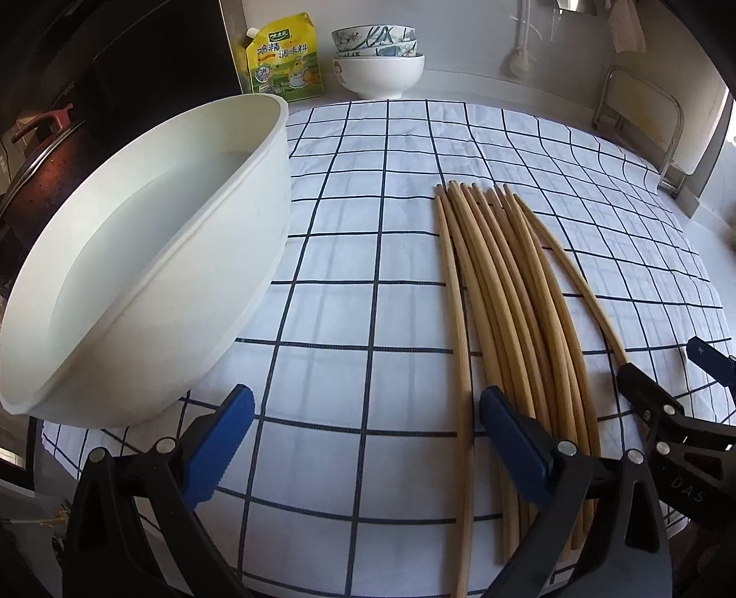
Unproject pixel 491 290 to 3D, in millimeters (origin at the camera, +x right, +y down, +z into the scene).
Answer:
(64, -9, 135)

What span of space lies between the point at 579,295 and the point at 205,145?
1.122 ft

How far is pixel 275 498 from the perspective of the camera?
0.096m

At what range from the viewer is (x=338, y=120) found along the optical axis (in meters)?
0.274

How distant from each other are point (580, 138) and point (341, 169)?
12.29 inches

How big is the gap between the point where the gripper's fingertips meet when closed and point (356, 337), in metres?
0.022

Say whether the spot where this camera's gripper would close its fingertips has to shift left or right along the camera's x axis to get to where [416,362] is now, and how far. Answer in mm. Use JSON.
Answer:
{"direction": "right", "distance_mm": 23}

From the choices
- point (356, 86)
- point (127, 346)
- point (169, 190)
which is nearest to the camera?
point (127, 346)

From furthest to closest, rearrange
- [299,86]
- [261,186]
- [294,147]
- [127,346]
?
1. [299,86]
2. [294,147]
3. [261,186]
4. [127,346]

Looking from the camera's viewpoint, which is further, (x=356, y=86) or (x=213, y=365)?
(x=356, y=86)

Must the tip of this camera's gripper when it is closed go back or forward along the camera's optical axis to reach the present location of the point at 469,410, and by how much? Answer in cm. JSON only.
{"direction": "back", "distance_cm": 1.9}

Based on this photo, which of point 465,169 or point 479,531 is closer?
point 479,531

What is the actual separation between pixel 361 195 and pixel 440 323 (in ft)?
0.380

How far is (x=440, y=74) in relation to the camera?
1.147ft

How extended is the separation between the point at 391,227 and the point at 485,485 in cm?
15.4

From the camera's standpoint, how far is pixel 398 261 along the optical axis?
0.160 metres

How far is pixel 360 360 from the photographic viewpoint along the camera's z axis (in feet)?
0.425

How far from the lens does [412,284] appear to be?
0.494ft

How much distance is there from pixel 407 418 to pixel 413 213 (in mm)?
131

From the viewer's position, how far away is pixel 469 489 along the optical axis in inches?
3.68

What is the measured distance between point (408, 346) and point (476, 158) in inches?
8.06

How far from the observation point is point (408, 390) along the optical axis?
0.395 ft

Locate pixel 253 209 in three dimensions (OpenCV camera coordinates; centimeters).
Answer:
(-4.5, -3.9, 10.1)

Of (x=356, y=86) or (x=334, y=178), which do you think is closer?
(x=334, y=178)

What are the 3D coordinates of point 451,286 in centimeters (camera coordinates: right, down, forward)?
(4.4, -1.2, 14.6)

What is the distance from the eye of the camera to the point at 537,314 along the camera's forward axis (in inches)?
5.19

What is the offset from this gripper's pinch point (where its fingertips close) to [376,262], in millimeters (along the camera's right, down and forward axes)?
(5, -61, 30)
